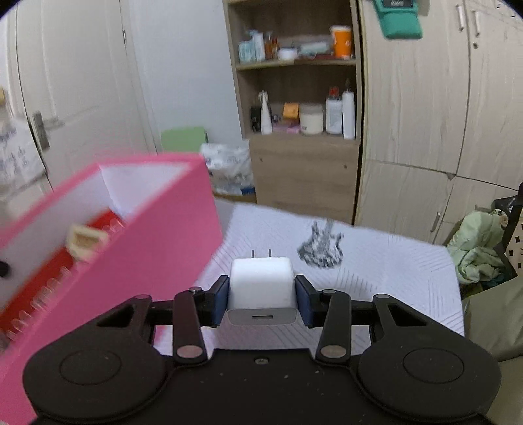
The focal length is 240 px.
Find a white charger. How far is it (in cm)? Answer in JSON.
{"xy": [261, 284], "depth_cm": 12.7}
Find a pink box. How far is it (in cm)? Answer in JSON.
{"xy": [130, 261], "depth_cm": 15.4}
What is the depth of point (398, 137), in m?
0.709
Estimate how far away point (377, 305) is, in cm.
8.0
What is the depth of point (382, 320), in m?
0.069
